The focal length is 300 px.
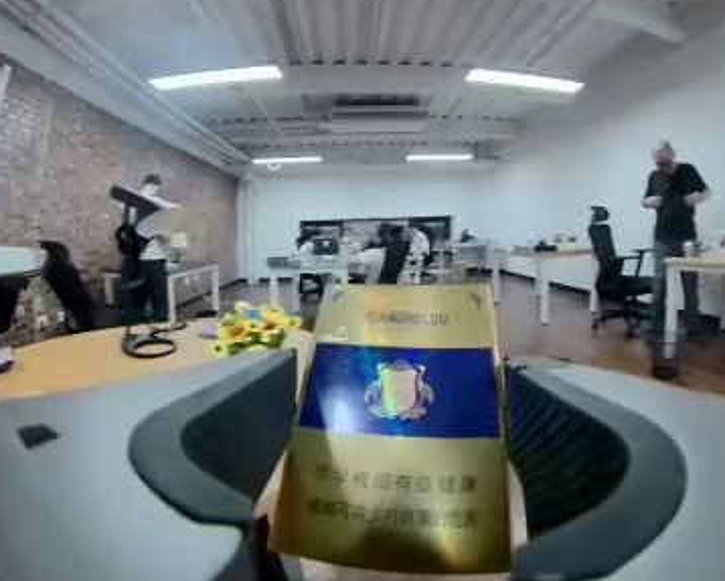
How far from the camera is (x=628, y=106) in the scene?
83.18 inches

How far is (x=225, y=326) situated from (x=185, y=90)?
403.3 cm

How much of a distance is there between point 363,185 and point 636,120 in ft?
14.905

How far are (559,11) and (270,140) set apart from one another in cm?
460.0

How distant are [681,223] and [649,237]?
1012 millimetres

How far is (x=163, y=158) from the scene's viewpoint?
354.4cm

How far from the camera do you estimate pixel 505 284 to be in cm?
504.2

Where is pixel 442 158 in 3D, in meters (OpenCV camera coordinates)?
(1.404, -2.287, 4.916)

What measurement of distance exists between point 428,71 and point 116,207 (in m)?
3.732

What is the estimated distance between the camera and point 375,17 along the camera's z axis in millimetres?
1916

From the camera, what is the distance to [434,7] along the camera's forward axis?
68.80 inches

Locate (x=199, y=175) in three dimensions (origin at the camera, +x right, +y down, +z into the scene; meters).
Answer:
(-2.769, -1.787, 4.606)

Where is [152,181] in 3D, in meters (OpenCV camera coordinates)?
(-1.898, -0.868, 2.372)

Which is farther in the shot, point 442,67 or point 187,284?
point 187,284

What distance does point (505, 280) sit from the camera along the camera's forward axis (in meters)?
5.363

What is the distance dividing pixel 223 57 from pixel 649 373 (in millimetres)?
4510

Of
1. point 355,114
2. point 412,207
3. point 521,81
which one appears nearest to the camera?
point 521,81

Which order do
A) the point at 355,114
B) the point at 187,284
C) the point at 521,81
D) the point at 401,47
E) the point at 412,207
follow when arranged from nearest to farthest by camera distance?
the point at 521,81
the point at 401,47
the point at 355,114
the point at 187,284
the point at 412,207

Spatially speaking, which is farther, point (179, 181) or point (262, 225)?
point (262, 225)

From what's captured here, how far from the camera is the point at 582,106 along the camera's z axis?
2.793 metres

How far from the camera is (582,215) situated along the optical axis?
3.334 meters

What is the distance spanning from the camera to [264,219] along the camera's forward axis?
586.5 centimetres

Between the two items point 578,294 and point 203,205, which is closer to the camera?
point 578,294
